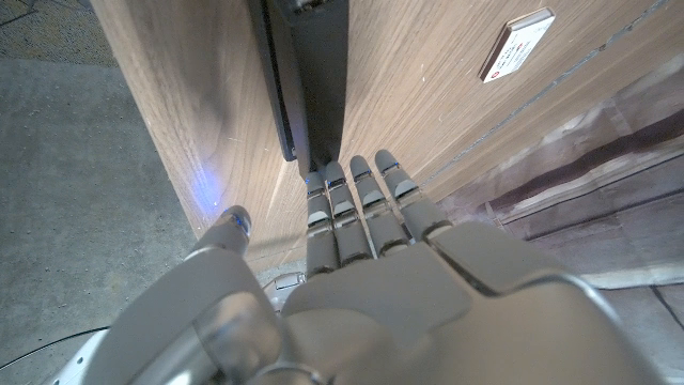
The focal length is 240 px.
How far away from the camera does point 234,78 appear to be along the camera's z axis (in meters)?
0.158

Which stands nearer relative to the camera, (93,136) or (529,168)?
(529,168)

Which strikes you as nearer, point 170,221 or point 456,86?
point 456,86

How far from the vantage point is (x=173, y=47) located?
130mm

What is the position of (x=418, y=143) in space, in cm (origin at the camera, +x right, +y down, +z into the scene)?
(11.9, -7.2, 34.9)

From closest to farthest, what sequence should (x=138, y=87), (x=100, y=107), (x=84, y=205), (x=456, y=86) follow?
(x=138, y=87), (x=456, y=86), (x=84, y=205), (x=100, y=107)

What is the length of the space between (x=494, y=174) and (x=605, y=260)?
271 millimetres

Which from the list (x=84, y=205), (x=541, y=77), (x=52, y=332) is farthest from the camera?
(x=84, y=205)

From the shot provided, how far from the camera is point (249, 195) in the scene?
0.314 metres

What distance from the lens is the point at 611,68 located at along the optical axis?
34.6 centimetres

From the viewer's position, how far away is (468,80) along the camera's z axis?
249 millimetres

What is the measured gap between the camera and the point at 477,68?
23.5 centimetres

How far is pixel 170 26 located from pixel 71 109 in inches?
57.12

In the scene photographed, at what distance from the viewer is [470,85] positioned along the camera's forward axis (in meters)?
0.258

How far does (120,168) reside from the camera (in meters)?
1.048

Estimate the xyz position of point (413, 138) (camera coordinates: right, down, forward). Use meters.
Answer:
(0.104, -0.074, 0.325)

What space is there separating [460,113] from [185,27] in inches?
11.86

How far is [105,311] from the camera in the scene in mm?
853

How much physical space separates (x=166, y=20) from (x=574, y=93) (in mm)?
534

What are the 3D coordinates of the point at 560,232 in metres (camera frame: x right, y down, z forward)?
(0.478, 0.068, 0.512)

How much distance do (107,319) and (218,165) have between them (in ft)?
3.341

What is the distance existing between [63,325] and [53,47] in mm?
932
